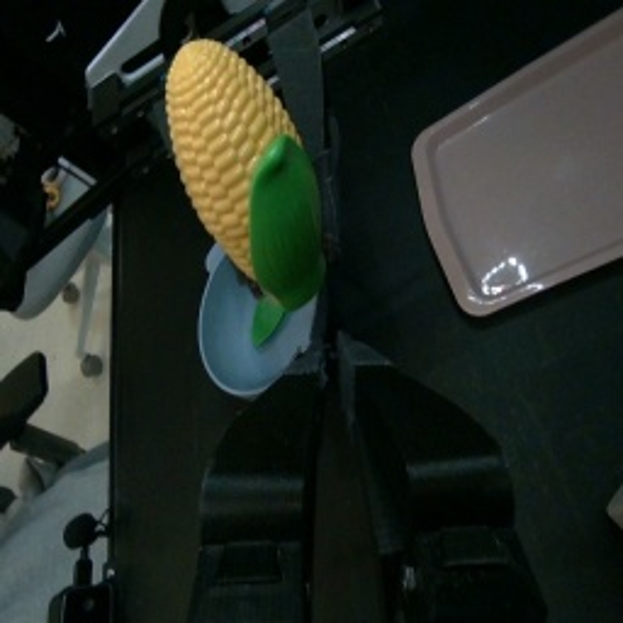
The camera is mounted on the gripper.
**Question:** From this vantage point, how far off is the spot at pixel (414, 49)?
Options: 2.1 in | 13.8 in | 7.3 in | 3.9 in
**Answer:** 13.8 in

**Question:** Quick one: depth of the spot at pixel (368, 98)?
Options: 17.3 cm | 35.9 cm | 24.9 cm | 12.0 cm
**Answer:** 35.9 cm

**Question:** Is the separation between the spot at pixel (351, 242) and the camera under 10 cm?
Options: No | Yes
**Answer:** No

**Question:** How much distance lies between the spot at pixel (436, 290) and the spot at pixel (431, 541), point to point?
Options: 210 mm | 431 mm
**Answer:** 210 mm

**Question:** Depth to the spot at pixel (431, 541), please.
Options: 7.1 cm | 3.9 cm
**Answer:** 7.1 cm

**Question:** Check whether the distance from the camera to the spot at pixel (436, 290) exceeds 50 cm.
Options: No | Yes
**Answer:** No

